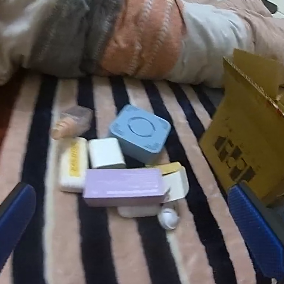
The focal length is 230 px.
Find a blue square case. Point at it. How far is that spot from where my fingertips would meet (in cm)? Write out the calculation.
Where the fingertips would meet: pixel (132, 177), depth ≈ 13.1 cm
Blue square case: pixel (139, 132), depth ≈ 33.7 cm
Forward = object depth − fingertip depth = 33.7 − 13.1 = 20.6 cm
Right of the fingertips ≈ 0.9 cm
Down from the fingertips ≈ -1.1 cm
Straight-line distance = √(forward² + right² + down²) = √(20.6² + 0.9² + (-1.1)²) = 20.6 cm
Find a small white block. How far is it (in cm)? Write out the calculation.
Pixel: (106, 153)
Edge pixels: (88, 155), (121, 152)
Size in the image = √((121 − 88)² + (155 − 152)²) = 33 px
Physical size ≈ 4.4 cm
Depth = focal length × physical size ÷ size in the image = 230 × 4.4 ÷ 33 = 30.7 cm
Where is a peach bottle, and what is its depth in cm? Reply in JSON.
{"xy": [70, 121], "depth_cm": 29.4}
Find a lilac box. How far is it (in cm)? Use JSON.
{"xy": [124, 187], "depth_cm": 24.0}
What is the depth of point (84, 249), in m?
0.210
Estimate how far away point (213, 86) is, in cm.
53.0
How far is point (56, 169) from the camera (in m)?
0.278
